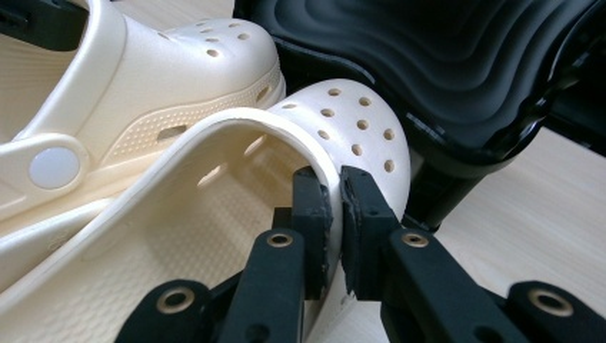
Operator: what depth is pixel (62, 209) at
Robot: It's 9.8cm away.
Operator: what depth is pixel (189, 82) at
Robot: It's 14.4cm away.
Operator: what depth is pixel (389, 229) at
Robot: It's 7.5cm away.
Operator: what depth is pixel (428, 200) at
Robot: It's 28.4cm away.
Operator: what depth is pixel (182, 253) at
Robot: It's 15.5cm away.
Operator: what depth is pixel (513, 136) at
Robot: It's 21.2cm away.
